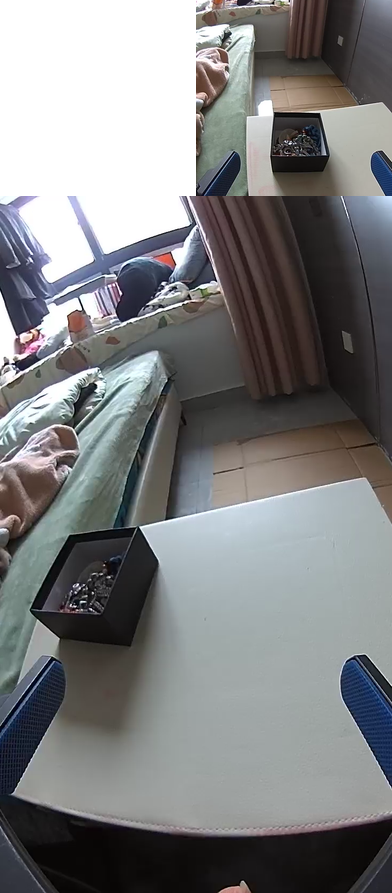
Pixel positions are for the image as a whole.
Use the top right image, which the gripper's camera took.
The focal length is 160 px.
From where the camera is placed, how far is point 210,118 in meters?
0.383

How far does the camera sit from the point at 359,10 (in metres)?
1.019

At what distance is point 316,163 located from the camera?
0.263 m

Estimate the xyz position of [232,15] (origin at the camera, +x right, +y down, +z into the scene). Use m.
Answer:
(-0.669, -0.890, 1.424)

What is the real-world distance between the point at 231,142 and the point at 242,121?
0.246 feet

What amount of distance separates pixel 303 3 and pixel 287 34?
14.87 inches

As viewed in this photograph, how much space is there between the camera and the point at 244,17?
1.474m

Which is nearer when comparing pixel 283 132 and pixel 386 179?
pixel 386 179

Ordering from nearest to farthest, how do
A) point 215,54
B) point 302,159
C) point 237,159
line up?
1. point 237,159
2. point 302,159
3. point 215,54

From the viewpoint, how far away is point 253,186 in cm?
24.8

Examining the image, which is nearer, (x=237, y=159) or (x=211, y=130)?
(x=237, y=159)

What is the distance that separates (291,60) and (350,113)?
4.798 feet

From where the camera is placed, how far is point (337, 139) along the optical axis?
354 mm

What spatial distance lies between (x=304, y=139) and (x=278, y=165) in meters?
0.077

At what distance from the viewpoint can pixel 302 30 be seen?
1.569 m

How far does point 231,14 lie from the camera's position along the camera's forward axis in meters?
1.415

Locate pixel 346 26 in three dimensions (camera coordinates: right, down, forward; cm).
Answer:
(46.4, -65.5, 124.5)

